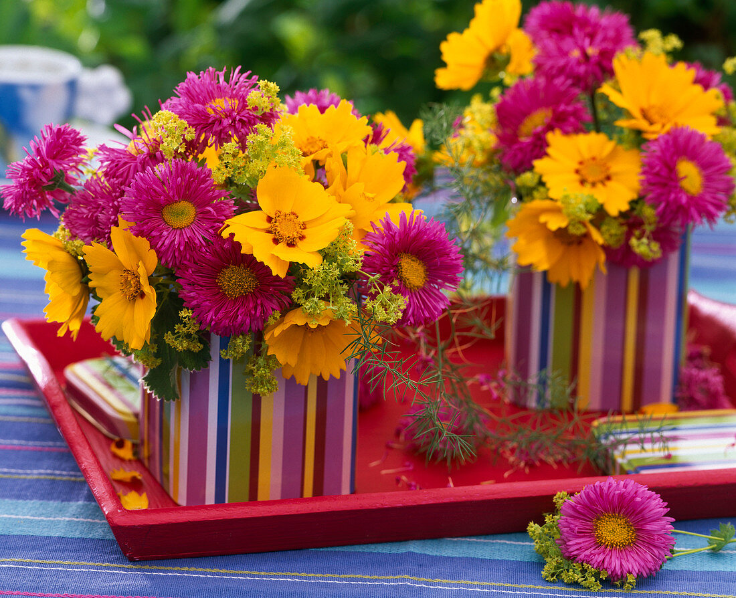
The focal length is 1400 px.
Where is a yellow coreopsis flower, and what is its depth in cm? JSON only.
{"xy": [288, 221], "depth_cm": 52.9}
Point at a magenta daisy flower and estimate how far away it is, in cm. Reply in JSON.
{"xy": [616, 529], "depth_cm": 56.0}
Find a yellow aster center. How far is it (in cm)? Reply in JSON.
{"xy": [613, 531], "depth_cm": 55.9}
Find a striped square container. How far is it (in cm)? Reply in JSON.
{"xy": [250, 436], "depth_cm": 57.8}
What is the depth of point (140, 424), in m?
0.640
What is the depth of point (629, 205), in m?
0.677
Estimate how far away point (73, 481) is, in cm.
63.1
